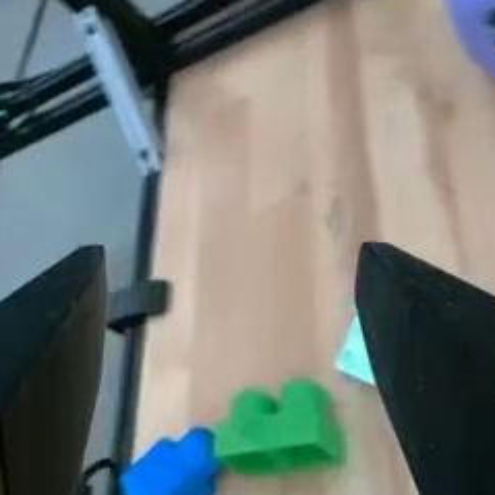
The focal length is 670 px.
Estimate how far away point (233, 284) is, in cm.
45.7
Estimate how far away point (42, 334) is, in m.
0.072
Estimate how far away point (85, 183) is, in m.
2.157
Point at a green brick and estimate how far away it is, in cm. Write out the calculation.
Location: (278, 438)
Edge pixels: (215, 439), (334, 419)
Span in pixels = √((334 − 215)² + (439 − 419)²) = 121 px
Physical span ≈ 6.5 cm
Depth = focal length × physical span / span in pixels = 670 × 6.5 / 121 = 36.0 cm
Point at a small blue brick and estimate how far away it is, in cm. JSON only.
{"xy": [168, 483], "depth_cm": 37.3}
